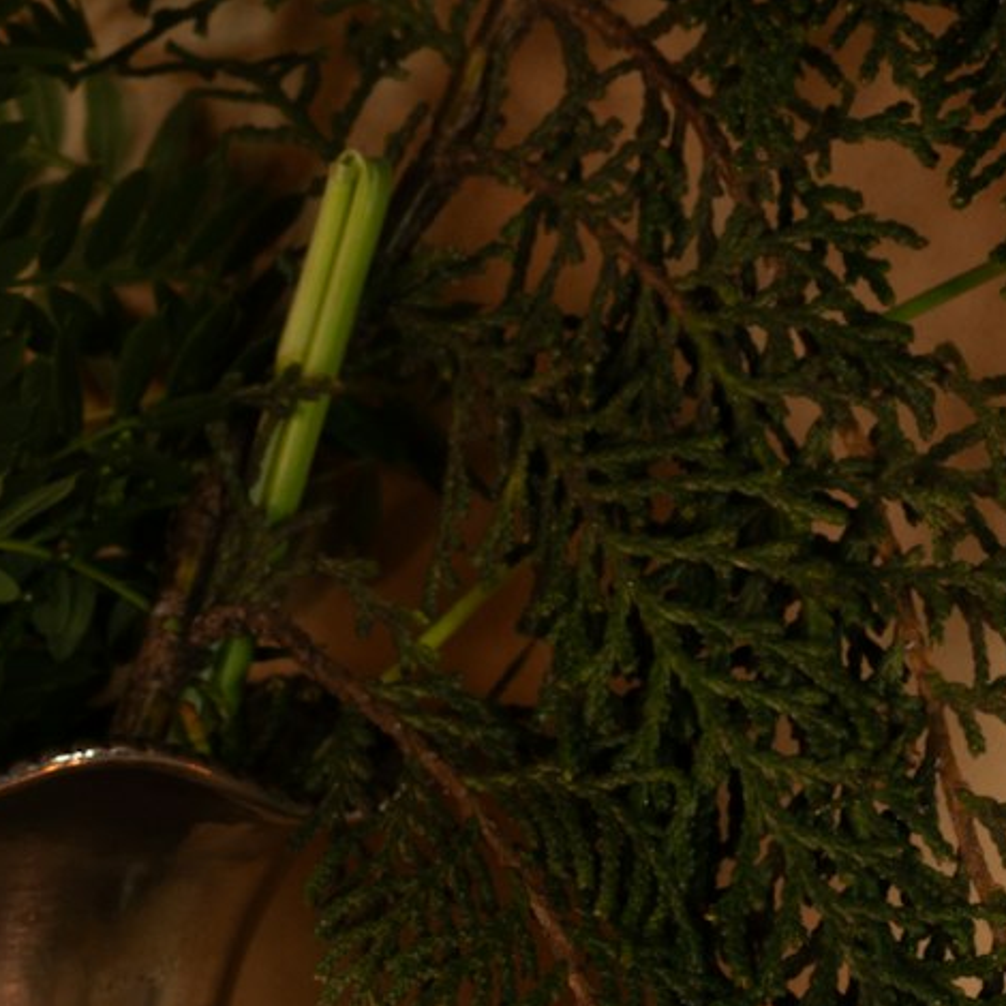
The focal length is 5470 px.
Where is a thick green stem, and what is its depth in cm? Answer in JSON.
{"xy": [309, 369], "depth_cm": 77.1}
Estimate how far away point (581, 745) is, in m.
0.74
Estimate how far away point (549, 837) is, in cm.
73.4
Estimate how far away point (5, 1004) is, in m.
0.74
